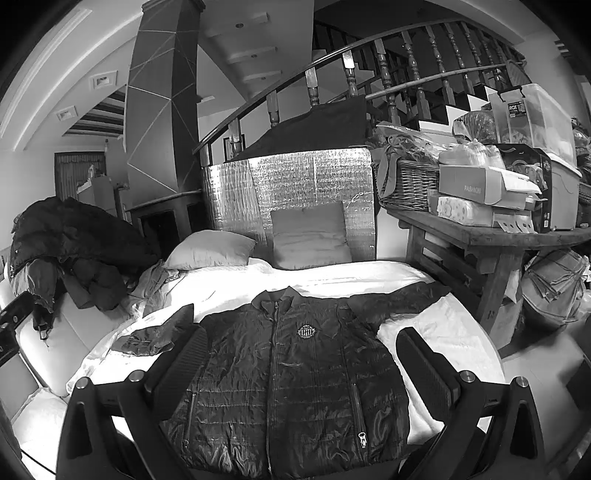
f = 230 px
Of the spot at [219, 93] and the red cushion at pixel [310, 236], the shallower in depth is the red cushion at pixel [310, 236].
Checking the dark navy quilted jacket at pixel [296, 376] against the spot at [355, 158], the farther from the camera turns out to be the spot at [355, 158].
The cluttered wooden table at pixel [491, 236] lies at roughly 498 millimeters from the camera.
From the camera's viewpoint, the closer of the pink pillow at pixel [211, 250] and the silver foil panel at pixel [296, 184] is the pink pillow.
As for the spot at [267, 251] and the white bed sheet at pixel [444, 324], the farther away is the spot at [267, 251].
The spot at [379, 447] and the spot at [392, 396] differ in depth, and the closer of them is the spot at [379, 447].
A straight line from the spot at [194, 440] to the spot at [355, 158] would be 1383 millimeters long.
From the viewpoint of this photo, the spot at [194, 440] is 300 millimeters away.
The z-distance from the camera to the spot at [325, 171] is 1237 millimeters.
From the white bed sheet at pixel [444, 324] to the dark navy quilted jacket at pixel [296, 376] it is 441 millimeters.
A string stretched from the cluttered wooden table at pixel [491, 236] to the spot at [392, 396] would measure 538 millimeters.
